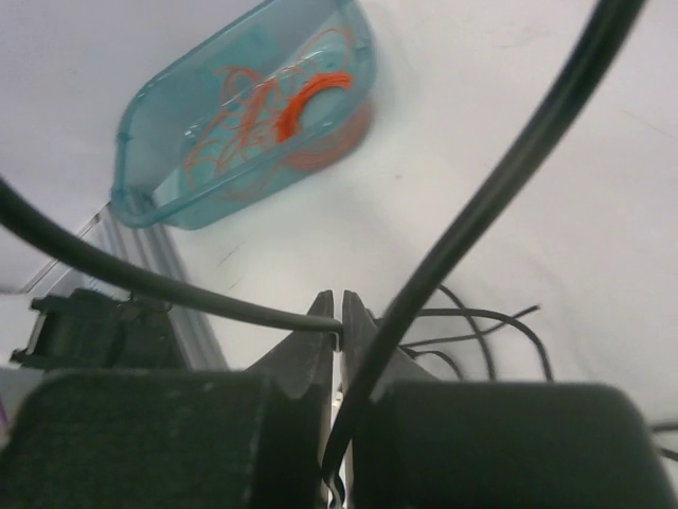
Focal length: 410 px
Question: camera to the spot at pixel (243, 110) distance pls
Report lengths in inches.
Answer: 23.3 inches

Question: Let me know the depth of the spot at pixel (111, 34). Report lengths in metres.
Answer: 0.525 metres

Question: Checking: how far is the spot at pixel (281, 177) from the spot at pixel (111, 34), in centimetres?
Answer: 30.3 centimetres

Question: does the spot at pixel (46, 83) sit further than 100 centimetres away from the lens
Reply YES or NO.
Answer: NO

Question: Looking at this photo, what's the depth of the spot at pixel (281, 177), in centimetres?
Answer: 47.4 centimetres

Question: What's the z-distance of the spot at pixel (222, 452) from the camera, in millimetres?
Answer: 31 millimetres

